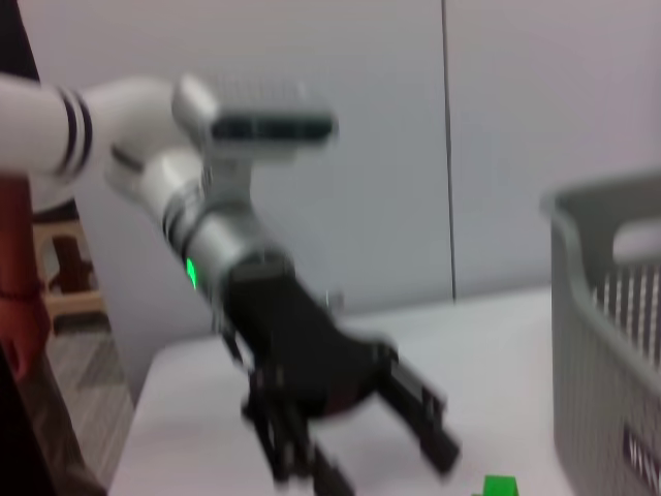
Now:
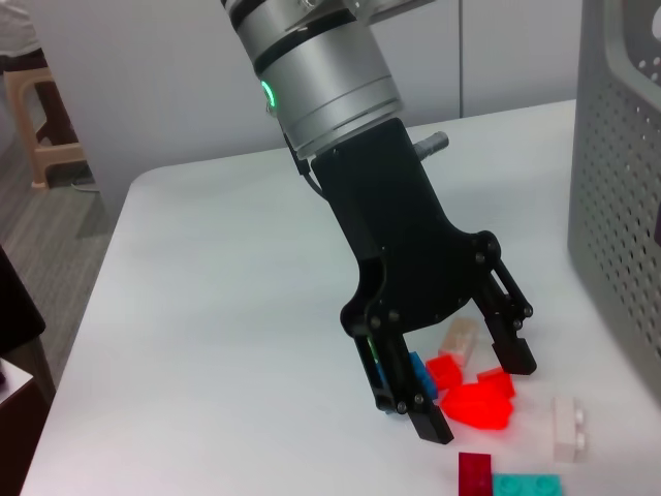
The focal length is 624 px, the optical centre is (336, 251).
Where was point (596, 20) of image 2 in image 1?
[561, 255]
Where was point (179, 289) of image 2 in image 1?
[197, 468]
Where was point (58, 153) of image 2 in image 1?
[68, 302]
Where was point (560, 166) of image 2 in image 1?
[546, 352]
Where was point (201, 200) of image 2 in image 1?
[219, 376]
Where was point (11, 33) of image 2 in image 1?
[37, 193]
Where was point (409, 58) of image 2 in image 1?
[408, 248]
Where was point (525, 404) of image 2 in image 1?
out of view
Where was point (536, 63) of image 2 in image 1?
[520, 253]
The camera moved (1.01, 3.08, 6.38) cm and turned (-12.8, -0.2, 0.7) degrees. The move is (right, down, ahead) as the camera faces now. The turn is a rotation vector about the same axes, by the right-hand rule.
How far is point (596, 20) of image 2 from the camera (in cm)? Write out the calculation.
Match in image 1: (561, 255)
Lens distortion: small
Corrected for the turn = (561, 255) rotated by (12.8, 0.2, -0.7) degrees = (568, 110)
Parallax in y = 110 - 20 = 90 px
Pixels from centre = 110 - 251 = -141 px
Depth = (focal length × move down - pixels from centre × move ahead) / parallax = (624 × 3.08 - (-141) × 6.38) / 90 = (1921.92 - (-899.58)) / 90 = 2821.5 / 90 = 31.4 cm
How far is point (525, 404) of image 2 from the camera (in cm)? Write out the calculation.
Match in image 1: out of view, so can't triangulate
Estimated depth ≈ 34.7 cm
